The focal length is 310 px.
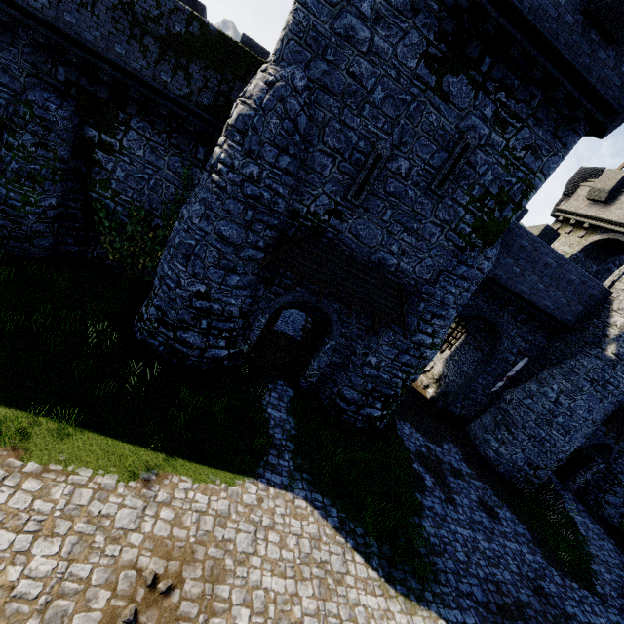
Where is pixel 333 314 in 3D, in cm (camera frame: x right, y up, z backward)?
(89, -10, -1265)

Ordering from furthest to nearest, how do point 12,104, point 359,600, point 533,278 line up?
point 533,278, point 12,104, point 359,600

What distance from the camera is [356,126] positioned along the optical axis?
31.7 feet

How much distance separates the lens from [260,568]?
7.35 metres

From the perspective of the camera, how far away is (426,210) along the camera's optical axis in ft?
36.2

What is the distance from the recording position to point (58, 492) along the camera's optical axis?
655 cm

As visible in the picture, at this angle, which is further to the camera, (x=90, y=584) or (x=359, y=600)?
(x=359, y=600)

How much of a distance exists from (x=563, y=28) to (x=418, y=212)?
5.79m

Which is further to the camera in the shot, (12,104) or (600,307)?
(600,307)

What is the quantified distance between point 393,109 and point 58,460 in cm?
1281

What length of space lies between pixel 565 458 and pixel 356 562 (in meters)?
15.3

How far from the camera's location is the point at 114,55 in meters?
10.4

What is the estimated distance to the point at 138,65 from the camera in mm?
10570

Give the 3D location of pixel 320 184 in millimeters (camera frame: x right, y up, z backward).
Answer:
(275, 4228, -10367)

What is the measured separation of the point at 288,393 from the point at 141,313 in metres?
6.72

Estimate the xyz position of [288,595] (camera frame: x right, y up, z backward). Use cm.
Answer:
(-55, -652, -718)

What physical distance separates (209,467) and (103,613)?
3.53 m

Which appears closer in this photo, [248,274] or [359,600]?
[359,600]

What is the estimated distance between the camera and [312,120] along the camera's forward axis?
9484mm

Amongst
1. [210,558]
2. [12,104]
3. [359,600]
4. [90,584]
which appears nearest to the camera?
[90,584]

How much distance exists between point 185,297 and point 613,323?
20747 mm

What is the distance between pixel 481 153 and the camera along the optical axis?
10.3 meters

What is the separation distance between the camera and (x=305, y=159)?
393 inches
